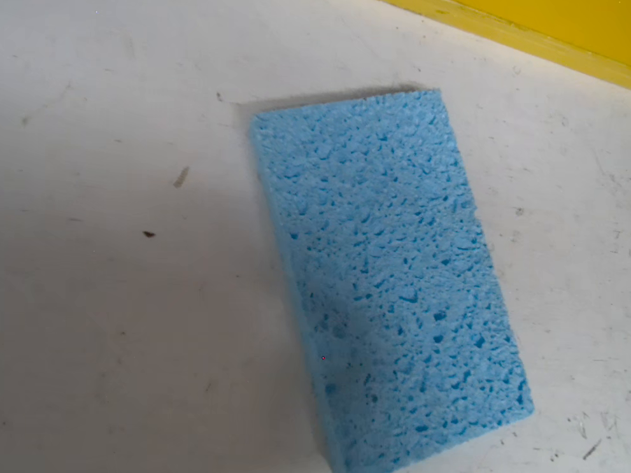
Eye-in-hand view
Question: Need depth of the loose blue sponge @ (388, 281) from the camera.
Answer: 151 mm.

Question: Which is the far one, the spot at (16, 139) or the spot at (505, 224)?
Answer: The spot at (505, 224).

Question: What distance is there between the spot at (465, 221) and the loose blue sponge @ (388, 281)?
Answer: 38 mm.

